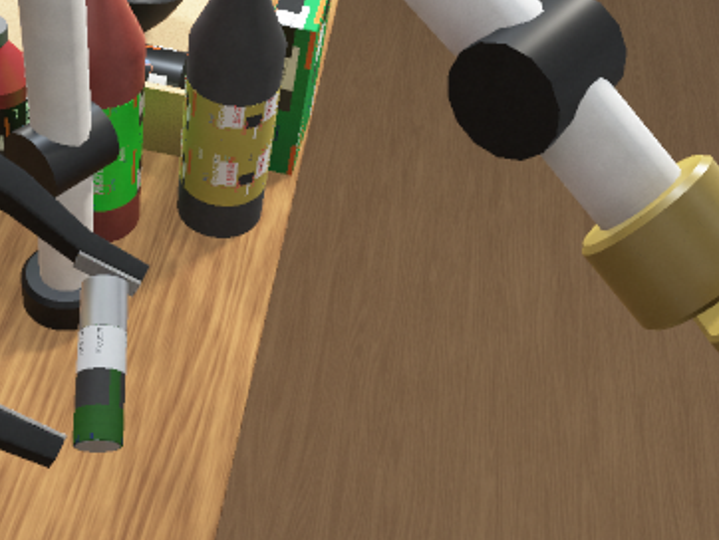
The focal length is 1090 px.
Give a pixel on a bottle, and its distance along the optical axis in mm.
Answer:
(233, 86), 829 mm

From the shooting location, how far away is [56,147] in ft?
2.39

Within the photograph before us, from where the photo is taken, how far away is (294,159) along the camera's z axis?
101.1 cm

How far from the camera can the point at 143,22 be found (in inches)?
40.59

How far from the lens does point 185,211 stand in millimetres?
947

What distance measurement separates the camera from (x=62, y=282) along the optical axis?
0.83 metres

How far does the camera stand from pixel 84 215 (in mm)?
791

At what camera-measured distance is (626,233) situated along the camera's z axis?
446 millimetres

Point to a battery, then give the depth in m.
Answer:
(102, 364), 0.403 m

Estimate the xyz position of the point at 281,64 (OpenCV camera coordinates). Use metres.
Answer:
(-0.061, -0.159, 0.843)

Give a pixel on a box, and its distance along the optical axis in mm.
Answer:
(302, 38), 907 mm

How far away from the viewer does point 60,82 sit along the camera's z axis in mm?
693
